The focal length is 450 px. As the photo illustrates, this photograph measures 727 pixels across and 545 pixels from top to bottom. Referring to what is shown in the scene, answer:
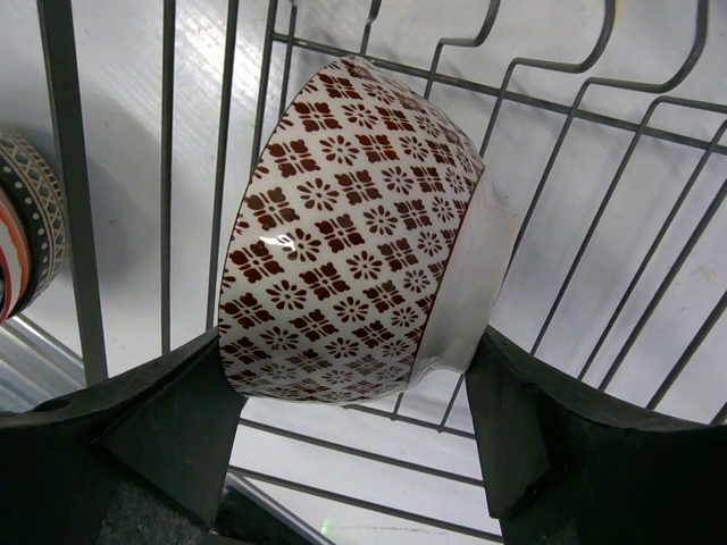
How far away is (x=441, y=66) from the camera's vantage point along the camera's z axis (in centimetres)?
20.2

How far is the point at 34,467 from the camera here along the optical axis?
0.184 feet

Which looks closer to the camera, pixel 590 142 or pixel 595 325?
pixel 590 142

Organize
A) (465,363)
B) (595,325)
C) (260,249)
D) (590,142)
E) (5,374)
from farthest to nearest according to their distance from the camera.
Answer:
(5,374)
(595,325)
(590,142)
(465,363)
(260,249)

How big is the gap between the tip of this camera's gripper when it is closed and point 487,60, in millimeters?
136

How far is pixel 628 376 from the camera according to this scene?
0.871 ft

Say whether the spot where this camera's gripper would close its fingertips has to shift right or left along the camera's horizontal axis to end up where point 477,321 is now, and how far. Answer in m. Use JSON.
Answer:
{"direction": "right", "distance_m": 0.034}

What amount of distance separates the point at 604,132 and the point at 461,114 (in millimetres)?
67

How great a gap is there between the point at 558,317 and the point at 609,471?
0.212m

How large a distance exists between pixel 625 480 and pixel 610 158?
0.195m

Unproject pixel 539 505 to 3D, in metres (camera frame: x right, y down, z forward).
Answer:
(0.030, 0.042, 0.079)

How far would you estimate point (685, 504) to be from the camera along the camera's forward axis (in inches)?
1.80

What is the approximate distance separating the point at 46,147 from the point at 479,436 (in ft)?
0.875

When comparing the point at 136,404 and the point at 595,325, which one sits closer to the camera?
the point at 136,404

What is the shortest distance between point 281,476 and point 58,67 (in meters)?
0.316

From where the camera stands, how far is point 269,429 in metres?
0.313

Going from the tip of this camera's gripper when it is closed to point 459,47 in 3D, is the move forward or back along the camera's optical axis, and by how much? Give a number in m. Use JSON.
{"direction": "forward", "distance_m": 0.049}

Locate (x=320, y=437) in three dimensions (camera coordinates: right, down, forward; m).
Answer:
(-0.037, 0.120, 0.320)

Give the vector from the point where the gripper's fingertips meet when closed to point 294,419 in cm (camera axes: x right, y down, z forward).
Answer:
(-5.0, 8.7, 16.5)

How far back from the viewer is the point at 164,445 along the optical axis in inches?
3.48

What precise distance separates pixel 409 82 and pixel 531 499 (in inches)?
7.06

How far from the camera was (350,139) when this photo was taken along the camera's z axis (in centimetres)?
10.2

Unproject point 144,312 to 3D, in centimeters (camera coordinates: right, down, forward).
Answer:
(-14.7, 2.8, 28.7)

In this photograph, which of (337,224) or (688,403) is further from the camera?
(688,403)

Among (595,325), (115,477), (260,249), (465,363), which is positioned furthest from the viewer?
(595,325)

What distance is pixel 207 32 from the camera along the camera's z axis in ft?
0.684

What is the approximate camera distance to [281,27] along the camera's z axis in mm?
203
